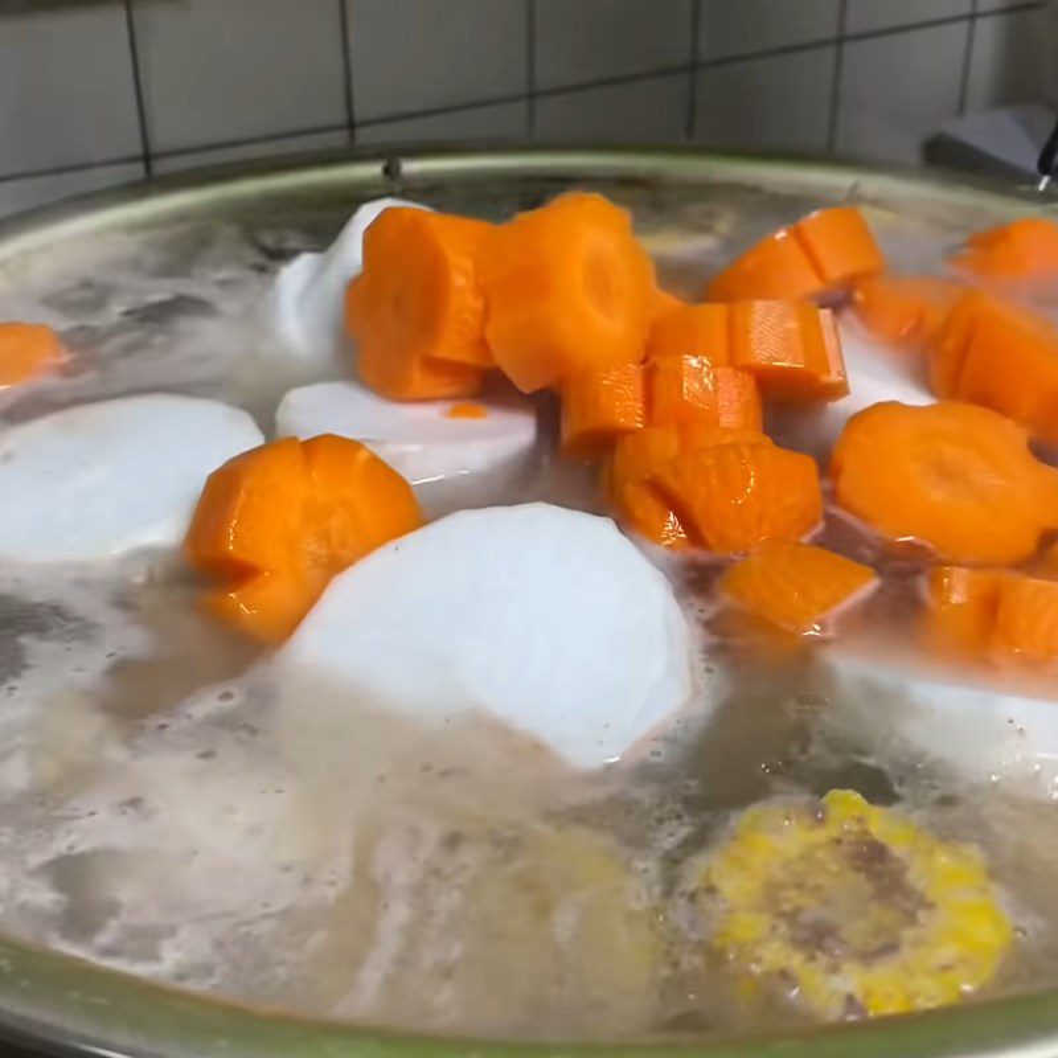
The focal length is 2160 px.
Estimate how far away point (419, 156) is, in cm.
56.8
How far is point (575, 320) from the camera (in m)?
0.435
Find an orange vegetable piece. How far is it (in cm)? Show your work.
Position in the image: (292, 527)
Edges: (205, 595), (385, 466)
Size in the image = sqrt((385 - 205)^2 + (595 - 466)^2) = 221 px
Physical size ≈ 4.1 cm
Distance from the camera = focal length * physical size / size in the image = 2160 * 4.1 / 221 = 40.1 cm
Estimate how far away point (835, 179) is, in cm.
56.5
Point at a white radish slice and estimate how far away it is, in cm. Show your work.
Position in the image: (508, 631)
Edges: (314, 611), (687, 647)
Size in the image = sqrt((687 - 314)^2 + (647 - 611)^2) = 375 px
Physical size ≈ 6.6 cm
Distance from the camera = focal length * physical size / size in the image = 2160 * 6.6 / 375 = 38.0 cm
